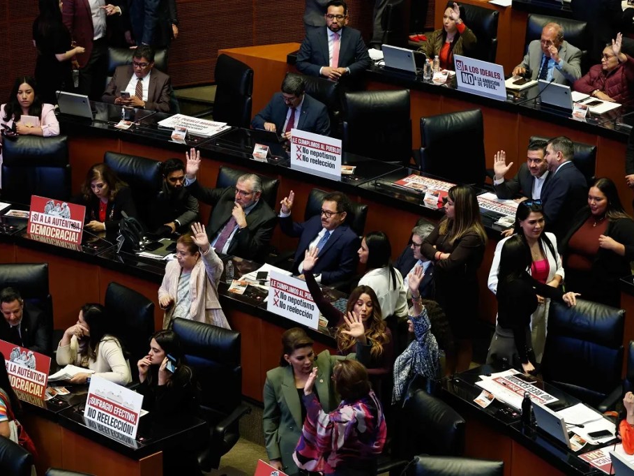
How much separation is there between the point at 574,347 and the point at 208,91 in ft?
36.9

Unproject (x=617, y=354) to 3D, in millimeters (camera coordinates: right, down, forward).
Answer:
(1581, 614, 11748)

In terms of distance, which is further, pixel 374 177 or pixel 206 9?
pixel 206 9

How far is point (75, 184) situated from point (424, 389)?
7058 mm

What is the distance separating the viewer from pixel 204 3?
2240 centimetres

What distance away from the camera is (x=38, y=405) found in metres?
11.8

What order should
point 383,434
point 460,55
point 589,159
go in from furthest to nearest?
point 460,55 → point 589,159 → point 383,434

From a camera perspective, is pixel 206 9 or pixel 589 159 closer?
pixel 589 159

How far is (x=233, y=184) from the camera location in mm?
15512

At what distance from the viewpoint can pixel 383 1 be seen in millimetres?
22121

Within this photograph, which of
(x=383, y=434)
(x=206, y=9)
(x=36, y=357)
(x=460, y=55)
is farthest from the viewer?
(x=206, y=9)

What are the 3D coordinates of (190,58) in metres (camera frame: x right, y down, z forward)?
(-1.29, -1.81, 22.66)

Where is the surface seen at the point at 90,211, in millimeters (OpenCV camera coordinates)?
(-1602, -190, 15807)

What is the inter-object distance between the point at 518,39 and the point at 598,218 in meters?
7.68

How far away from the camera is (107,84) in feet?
60.4

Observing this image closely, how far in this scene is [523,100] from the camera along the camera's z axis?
16.8 m

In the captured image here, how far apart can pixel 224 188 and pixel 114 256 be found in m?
1.37

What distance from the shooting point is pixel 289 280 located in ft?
41.4

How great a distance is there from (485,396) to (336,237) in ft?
9.24

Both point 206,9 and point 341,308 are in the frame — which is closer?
point 341,308

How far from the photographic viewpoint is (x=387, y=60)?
18622 mm

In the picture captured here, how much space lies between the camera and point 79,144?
57.5ft

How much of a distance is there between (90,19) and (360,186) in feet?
17.8
